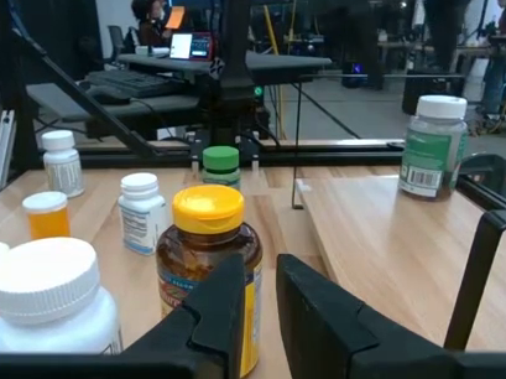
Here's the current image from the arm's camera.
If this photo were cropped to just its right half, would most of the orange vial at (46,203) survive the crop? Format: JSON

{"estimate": "no"}

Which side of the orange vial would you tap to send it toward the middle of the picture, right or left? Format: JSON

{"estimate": "left"}

